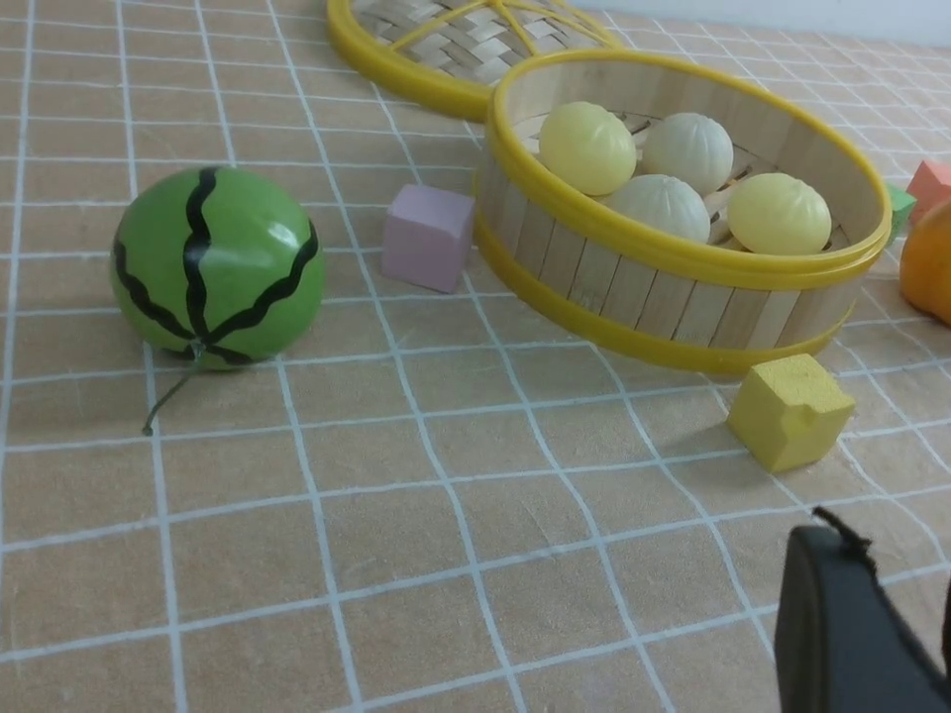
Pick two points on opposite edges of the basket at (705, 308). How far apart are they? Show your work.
Real size ≈ 19.5 cm
Edges: (485, 151), (862, 277)
Size in the image = √((862 - 485)² + (277 - 151)²) = 397 px
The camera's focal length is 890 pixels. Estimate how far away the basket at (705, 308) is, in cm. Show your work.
Distance = focal length · real size / size in the image = 890 · 19.5 / 397 = 43.7 cm
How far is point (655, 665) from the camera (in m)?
0.30
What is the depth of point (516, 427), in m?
0.38
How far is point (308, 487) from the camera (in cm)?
32.6
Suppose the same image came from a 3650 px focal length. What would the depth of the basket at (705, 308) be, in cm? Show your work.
Distance = focal length · real size / size in the image = 3650 · 19.5 / 397 = 179.3 cm
